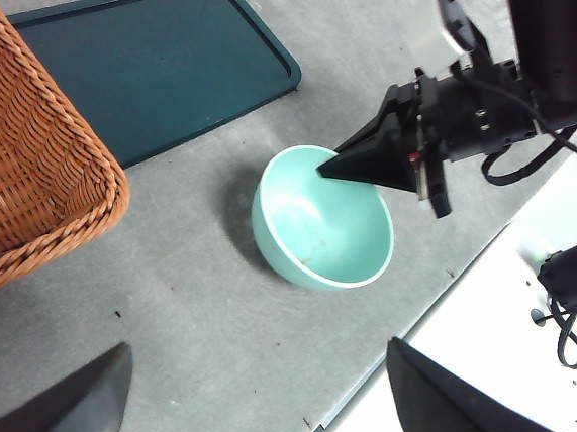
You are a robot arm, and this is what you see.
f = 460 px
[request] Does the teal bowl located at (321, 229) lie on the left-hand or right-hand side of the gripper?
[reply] right
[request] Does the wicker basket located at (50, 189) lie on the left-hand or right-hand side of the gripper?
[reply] left
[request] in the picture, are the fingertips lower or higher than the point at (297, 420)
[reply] higher
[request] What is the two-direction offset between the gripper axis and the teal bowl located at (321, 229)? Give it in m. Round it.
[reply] right: 0.05 and down: 0.06
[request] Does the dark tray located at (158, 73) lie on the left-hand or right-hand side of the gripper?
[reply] left
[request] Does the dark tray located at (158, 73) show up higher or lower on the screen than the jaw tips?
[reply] higher
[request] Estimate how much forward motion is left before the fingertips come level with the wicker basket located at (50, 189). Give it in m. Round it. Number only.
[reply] 0.21
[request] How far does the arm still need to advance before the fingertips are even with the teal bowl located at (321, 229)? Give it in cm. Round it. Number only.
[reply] 28
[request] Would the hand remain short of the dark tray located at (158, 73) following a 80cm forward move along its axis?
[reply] no
